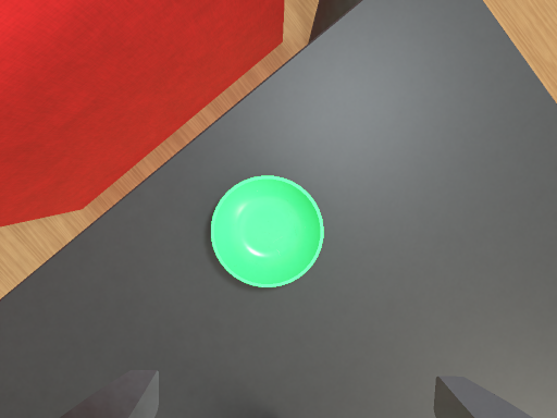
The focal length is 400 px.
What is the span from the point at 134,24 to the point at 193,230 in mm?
370

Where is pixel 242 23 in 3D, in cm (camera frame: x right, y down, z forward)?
(-8.0, -40.8, 88.3)

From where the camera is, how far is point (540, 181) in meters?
0.396

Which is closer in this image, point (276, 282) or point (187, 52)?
point (276, 282)

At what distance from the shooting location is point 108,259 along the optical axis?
0.402m

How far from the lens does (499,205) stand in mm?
398

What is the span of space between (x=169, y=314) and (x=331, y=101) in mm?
266

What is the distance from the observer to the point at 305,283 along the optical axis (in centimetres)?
40.6

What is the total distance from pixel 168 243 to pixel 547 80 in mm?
1380

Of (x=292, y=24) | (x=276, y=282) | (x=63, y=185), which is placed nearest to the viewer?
(x=276, y=282)

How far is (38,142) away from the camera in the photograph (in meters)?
0.696

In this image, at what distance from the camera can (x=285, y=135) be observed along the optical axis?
0.390 meters

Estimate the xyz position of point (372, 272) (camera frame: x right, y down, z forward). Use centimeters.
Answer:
(9.5, 6.4, 40.5)

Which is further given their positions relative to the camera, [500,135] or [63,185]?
[63,185]

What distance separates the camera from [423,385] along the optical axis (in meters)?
0.418

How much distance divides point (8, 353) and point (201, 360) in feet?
0.652

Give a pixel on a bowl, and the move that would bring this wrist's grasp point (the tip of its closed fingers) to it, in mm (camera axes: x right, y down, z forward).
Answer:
(267,231), offset (-17, -33, 275)

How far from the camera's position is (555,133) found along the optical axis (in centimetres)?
39.1
